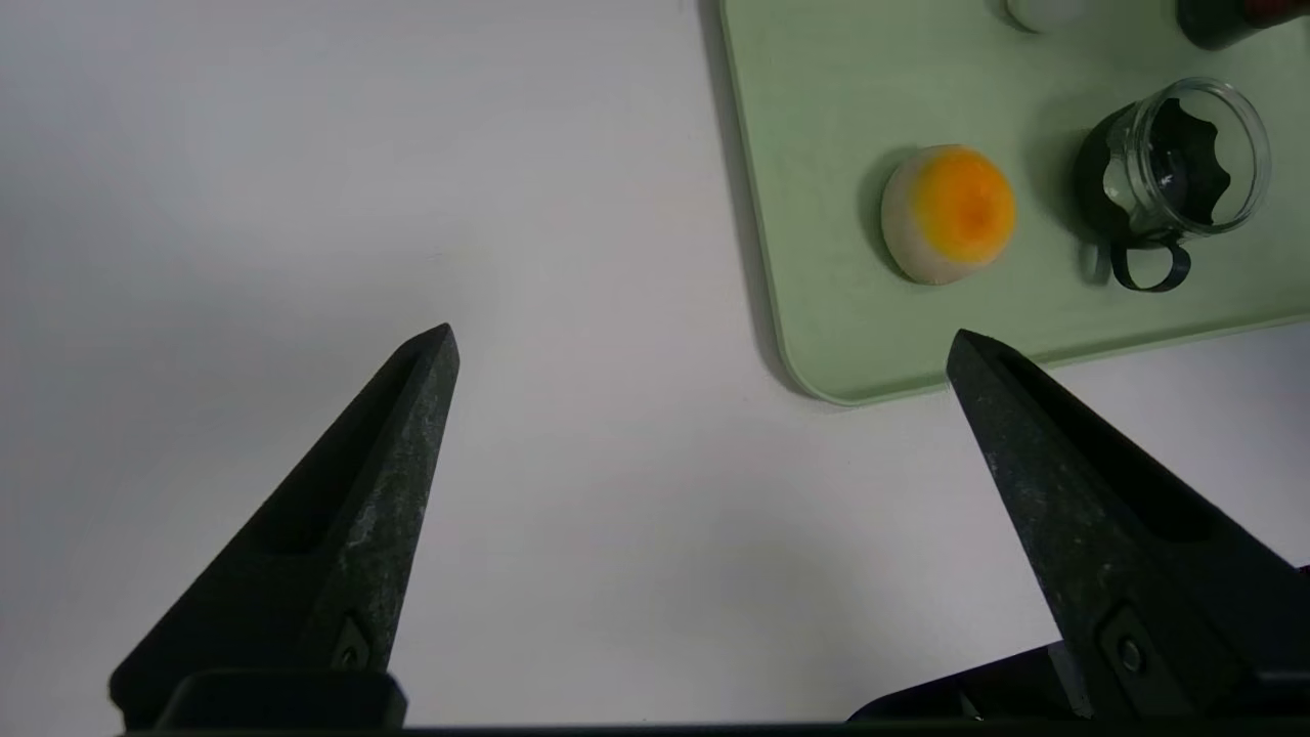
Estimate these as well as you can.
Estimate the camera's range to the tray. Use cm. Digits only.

32.9

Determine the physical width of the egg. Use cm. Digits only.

6.2

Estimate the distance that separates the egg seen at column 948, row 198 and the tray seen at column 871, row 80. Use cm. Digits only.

7.8

